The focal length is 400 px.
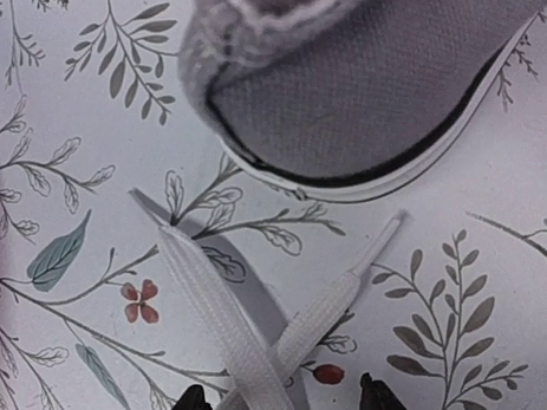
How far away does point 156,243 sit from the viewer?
0.377ft

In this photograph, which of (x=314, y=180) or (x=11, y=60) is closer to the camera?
(x=314, y=180)

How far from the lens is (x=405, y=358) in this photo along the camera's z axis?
0.317 feet

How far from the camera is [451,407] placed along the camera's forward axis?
0.092m

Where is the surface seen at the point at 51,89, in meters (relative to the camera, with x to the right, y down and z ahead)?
(-0.085, -0.044, 0.134)

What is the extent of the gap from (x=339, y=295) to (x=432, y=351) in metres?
0.030

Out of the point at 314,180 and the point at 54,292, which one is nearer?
the point at 314,180

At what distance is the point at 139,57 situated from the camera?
12.8cm

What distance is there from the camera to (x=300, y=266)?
10.6 cm

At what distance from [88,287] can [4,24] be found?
0.446ft

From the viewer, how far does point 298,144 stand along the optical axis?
6.8cm

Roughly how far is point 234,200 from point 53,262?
67 mm

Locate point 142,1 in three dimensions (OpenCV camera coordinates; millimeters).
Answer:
(-50, -76, 132)

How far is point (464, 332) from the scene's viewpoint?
0.095 meters

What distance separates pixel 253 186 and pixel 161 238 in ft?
0.102

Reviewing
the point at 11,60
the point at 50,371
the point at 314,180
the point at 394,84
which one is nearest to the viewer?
the point at 394,84

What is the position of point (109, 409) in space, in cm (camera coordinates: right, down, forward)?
(-5.2, 6.5, 10.9)

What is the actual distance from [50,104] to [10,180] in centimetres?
3.3

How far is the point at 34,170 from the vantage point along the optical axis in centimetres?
12.9

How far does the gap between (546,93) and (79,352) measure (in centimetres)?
16.7

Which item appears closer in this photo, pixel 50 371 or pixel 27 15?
pixel 50 371

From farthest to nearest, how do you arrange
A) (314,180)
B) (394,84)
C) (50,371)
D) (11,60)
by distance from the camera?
(11,60) → (50,371) → (314,180) → (394,84)

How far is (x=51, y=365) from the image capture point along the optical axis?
116 mm
